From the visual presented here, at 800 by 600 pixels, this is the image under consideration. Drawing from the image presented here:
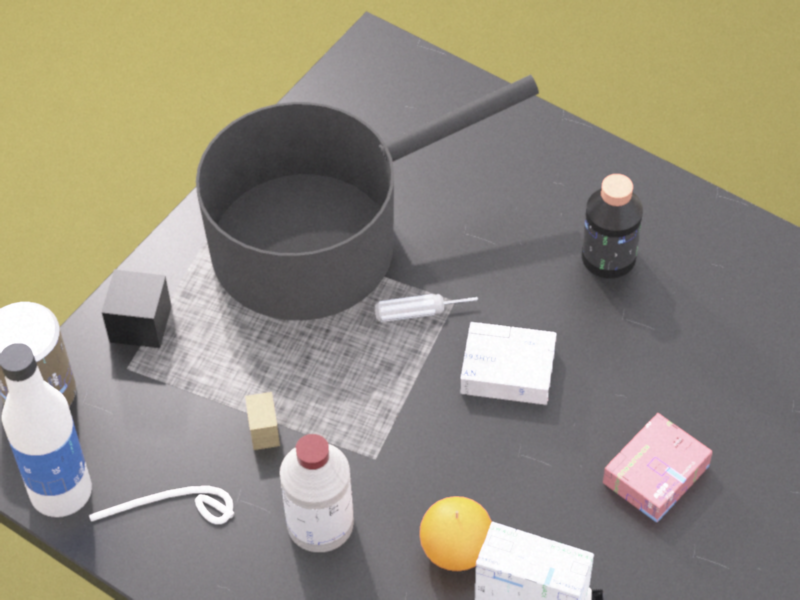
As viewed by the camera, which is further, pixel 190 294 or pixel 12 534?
pixel 12 534

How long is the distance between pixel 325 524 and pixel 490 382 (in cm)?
23.2

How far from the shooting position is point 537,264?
1947mm

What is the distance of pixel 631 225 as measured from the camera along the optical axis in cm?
187.0

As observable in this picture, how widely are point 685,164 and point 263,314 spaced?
128.2 cm

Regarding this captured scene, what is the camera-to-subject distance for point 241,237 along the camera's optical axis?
196.9 centimetres

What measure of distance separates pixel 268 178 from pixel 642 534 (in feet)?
1.872

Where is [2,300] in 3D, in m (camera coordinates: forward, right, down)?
(2.886, -0.617, 0.001)

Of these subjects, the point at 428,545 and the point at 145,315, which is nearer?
the point at 428,545

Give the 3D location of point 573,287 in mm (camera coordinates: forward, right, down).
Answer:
(1929, 180, -13)

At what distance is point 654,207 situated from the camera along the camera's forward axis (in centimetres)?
198.8

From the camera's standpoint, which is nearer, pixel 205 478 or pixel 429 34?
pixel 205 478

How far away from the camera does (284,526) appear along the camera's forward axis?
1772 mm

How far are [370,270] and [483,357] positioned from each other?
151 millimetres

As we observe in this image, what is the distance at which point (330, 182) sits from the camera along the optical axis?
2.010 m

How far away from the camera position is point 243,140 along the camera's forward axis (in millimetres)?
1944

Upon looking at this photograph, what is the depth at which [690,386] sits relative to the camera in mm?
1855

